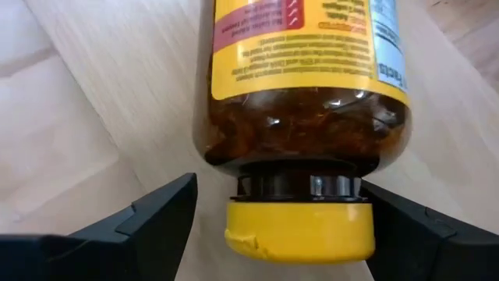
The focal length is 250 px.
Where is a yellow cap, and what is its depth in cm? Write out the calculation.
Position in the image: (286, 232)
Opposite edges: (299, 262), (300, 203)
Size in pixels = √((300 - 299)² + (262 - 203)²) = 59 px
Physical size ≈ 1.5 cm
Depth = focal length · physical size / size in pixels = 250 · 1.5 / 59 = 6.4 cm
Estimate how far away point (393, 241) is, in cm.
7.4
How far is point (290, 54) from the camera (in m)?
0.065
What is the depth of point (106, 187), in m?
0.157
